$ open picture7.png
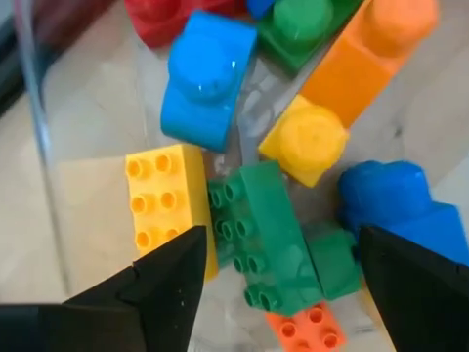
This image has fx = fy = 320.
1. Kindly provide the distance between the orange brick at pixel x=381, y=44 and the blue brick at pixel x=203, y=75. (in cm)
Around 7.7 cm.
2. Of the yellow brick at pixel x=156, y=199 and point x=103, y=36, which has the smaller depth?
Should be the yellow brick at pixel x=156, y=199.
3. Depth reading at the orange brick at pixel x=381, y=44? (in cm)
About 13.2 cm from the camera.
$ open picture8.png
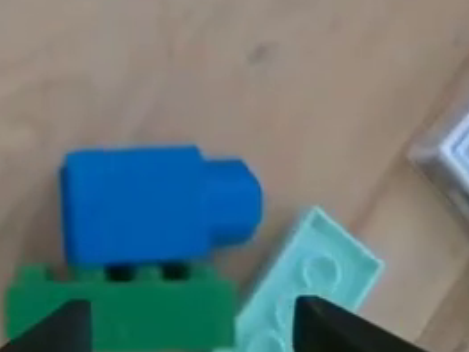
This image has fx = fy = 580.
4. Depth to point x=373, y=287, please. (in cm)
It's 21.8 cm away.
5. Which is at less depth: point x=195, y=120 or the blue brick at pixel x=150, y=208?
The blue brick at pixel x=150, y=208 is closer to the camera.
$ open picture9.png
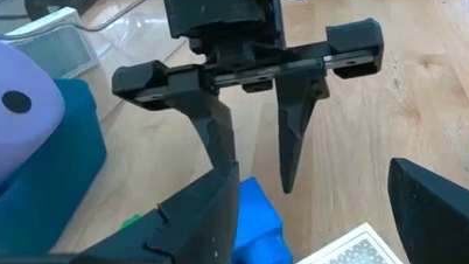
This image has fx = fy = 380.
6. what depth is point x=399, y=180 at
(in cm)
I'd say 9.4 cm.
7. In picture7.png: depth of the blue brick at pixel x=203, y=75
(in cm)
Maybe 12.9 cm.
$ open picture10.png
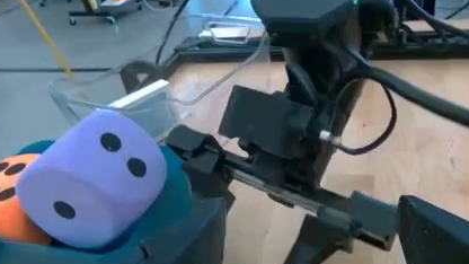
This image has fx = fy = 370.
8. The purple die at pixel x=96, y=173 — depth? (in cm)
26.2 cm, roughly.
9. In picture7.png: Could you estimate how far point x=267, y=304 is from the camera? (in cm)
15.0 cm or so.
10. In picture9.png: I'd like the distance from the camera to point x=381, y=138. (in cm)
I'd say 29.8 cm.
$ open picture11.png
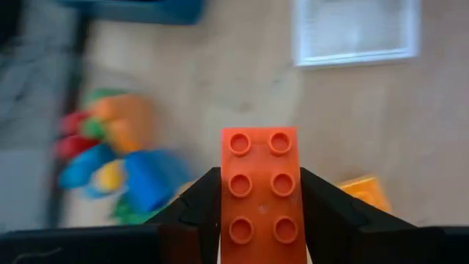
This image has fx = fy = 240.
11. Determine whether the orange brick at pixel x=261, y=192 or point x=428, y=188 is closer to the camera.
The orange brick at pixel x=261, y=192, I think.
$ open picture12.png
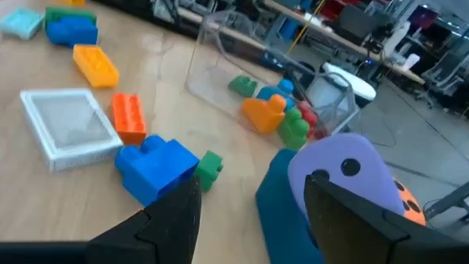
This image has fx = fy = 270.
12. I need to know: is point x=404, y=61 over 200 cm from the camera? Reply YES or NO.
YES
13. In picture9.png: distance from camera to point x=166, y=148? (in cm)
Depth: 33.2 cm.
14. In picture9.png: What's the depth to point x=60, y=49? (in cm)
It's 41.0 cm away.
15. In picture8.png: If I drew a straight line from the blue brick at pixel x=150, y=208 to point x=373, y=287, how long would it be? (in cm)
Around 9.9 cm, point to point.
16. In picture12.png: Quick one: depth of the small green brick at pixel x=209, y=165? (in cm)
I'd say 28.1 cm.
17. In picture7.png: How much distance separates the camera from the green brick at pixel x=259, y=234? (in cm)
The camera is 13.8 cm from the green brick at pixel x=259, y=234.
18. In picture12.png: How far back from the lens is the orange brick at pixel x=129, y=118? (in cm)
Around 29.4 cm.
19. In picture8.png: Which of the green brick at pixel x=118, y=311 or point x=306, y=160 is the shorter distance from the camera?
The closer one is the green brick at pixel x=118, y=311.
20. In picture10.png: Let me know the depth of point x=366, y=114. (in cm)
It's roughly 45.4 cm from the lens.
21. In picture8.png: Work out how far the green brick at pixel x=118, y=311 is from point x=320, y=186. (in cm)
Approximately 9.4 cm.
